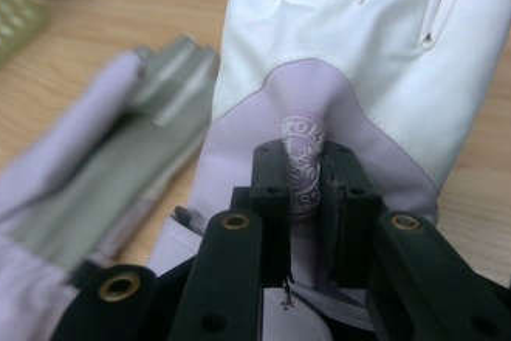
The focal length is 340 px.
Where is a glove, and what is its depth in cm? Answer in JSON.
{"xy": [64, 206], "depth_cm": 18.6}
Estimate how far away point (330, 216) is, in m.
0.082
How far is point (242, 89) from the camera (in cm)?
11.9
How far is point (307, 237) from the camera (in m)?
0.093
